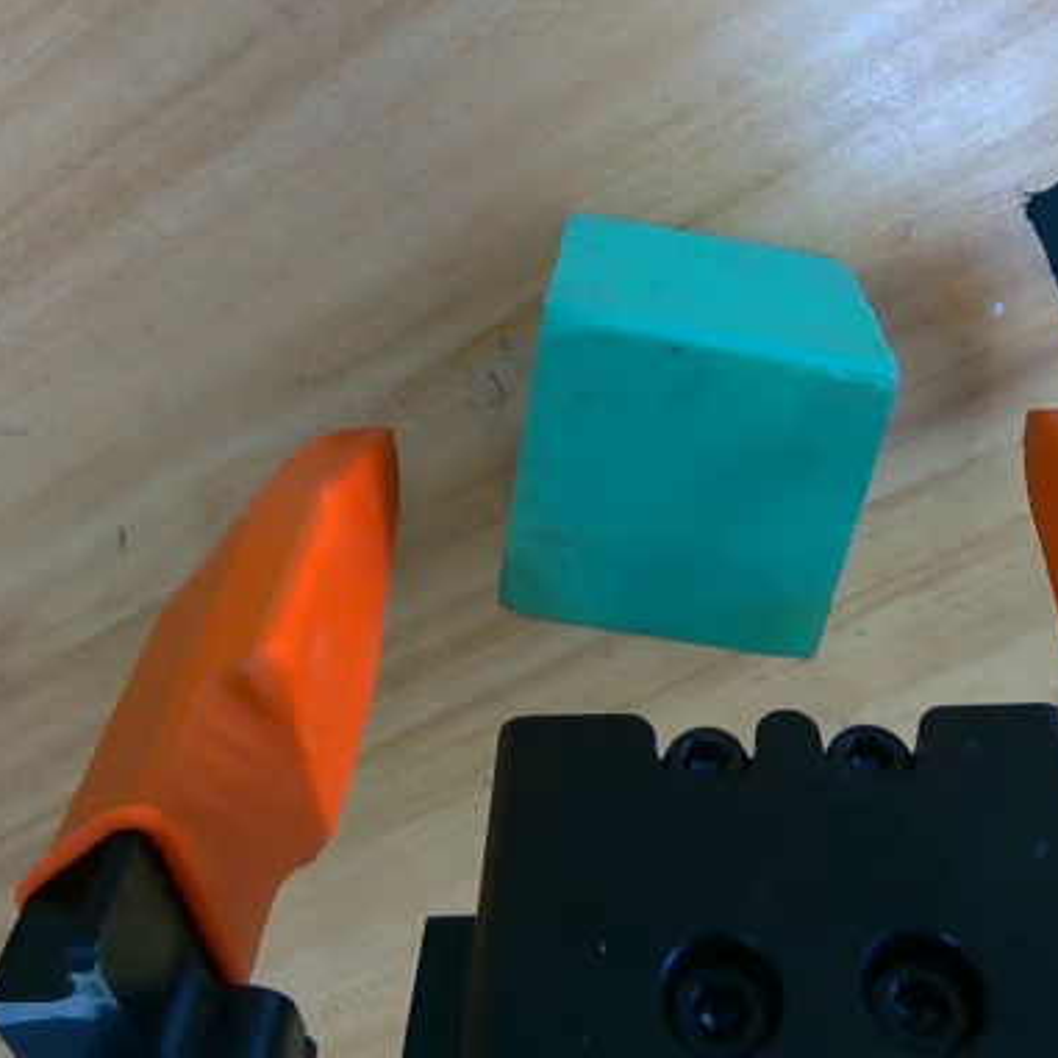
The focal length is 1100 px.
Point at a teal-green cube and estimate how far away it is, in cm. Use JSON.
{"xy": [715, 376], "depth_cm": 11.9}
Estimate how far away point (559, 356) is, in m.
0.119
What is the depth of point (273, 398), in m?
0.166
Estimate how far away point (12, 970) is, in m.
0.071
